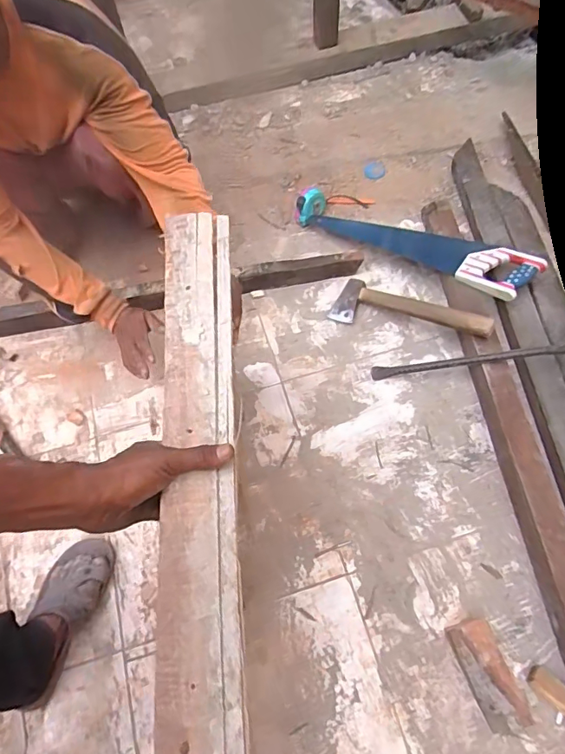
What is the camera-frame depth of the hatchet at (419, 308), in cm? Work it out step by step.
Opposite edges: (331, 307), (494, 323)
Real span across the line of sight ≈ 34.8 cm
Span in pixels = √((494 - 331)² + (323 - 307)²) = 164 px
Focal length ≈ 480 px
Depth = focal length · real span / span in pixels = 480 · 34.8 / 164 = 101.9 cm
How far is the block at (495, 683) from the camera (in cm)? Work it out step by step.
Opposite edges: (455, 624), (511, 734)
Real span across the line of sight ≈ 19.1 cm
Span in pixels = √((511 - 455)² + (734 - 624)²) = 123 px
Depth = focal length · real span / span in pixels = 480 · 19.1 / 123 = 74.5 cm
